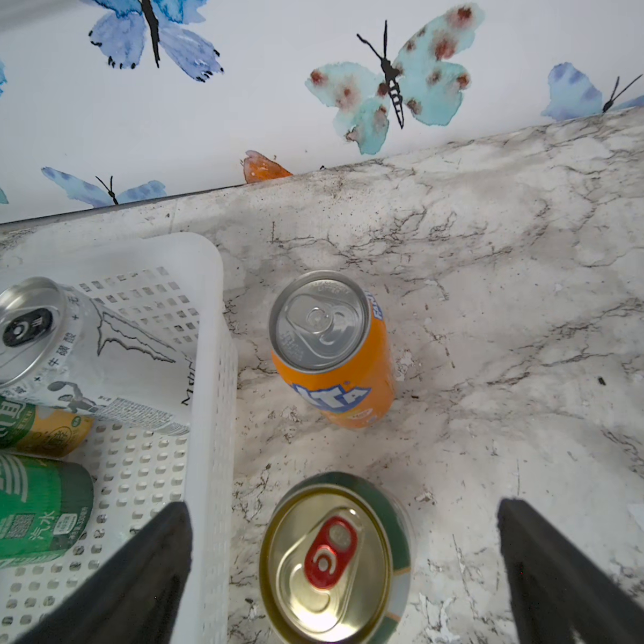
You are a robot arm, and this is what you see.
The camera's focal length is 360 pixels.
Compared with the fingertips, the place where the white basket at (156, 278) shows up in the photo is higher.
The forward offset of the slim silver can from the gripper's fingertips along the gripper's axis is 8.0cm.
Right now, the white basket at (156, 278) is 22.4cm from the gripper tips.
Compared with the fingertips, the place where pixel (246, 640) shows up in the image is lower.
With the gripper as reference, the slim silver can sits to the left.
